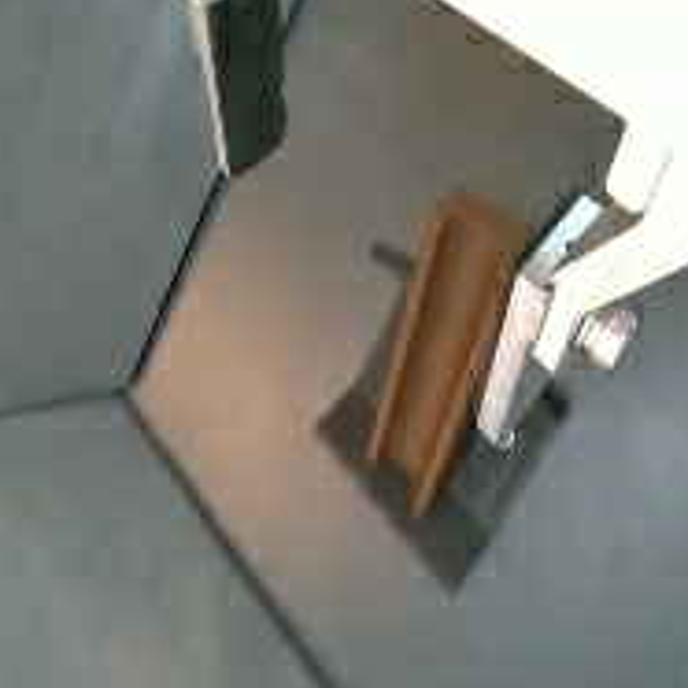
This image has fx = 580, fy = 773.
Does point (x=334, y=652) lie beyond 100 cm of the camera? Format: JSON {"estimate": false}
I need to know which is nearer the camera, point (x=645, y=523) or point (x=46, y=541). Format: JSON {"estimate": "point (x=645, y=523)"}
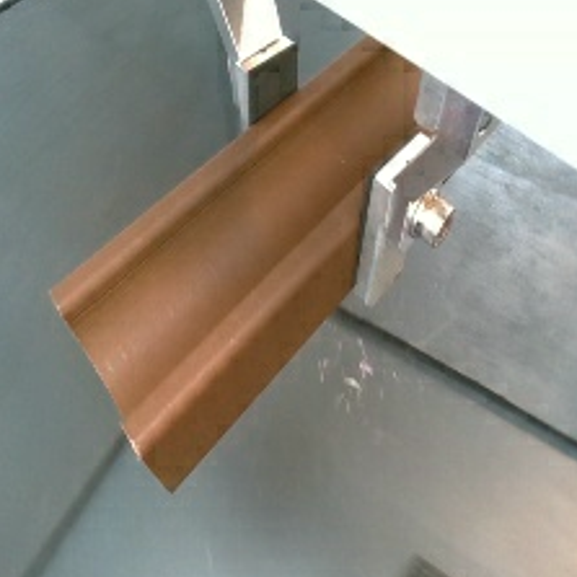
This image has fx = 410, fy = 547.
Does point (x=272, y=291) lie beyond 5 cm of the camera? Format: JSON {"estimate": true}
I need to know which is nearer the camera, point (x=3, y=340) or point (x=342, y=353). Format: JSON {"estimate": "point (x=3, y=340)"}
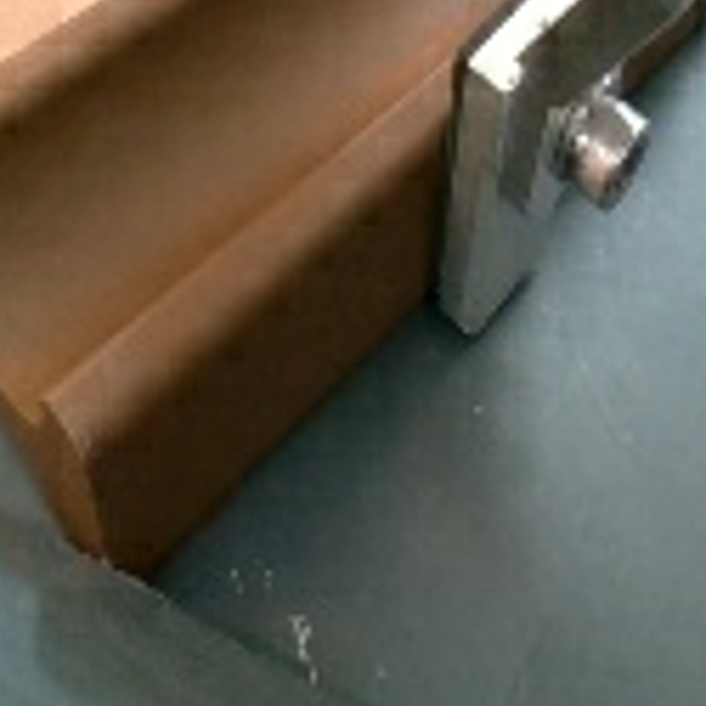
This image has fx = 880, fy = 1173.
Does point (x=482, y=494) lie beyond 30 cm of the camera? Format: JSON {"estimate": false}
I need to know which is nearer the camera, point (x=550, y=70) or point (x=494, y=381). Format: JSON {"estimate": "point (x=550, y=70)"}
